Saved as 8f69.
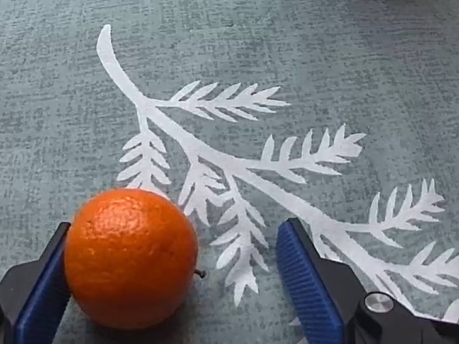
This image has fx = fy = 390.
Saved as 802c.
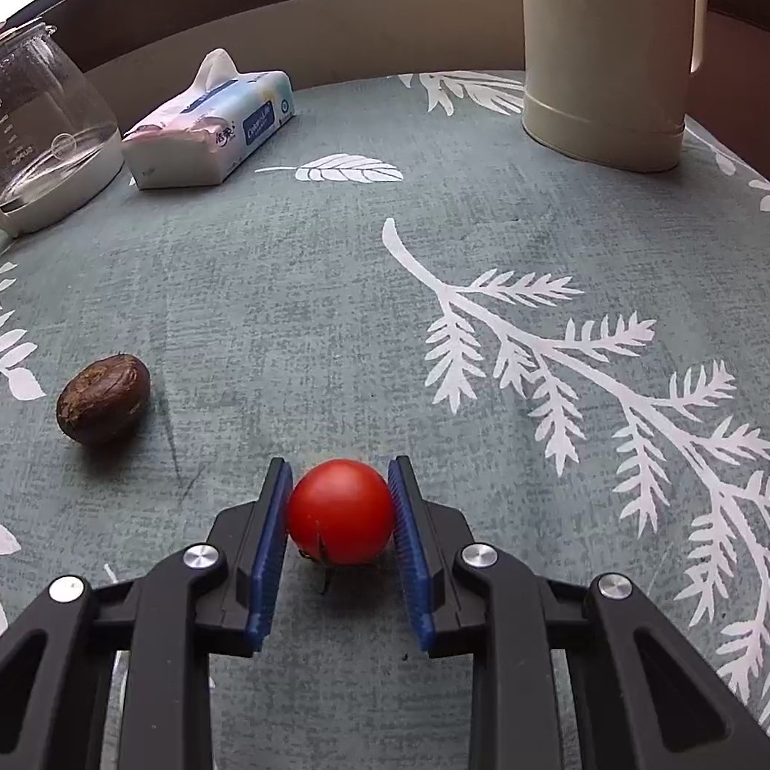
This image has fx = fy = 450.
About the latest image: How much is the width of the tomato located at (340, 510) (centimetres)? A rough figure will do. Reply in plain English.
I'd estimate 3 centimetres.
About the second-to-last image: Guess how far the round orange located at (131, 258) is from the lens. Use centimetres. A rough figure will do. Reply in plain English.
It's roughly 9 centimetres from the lens.
